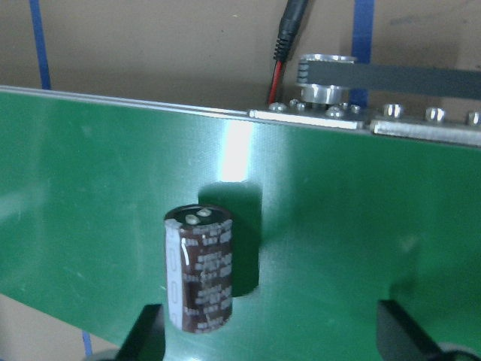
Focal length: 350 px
Question: How far the fingers are from the capacitor at (x=198, y=229)? Use cm. A rough figure will do.
Answer: Approx. 5 centimetres.

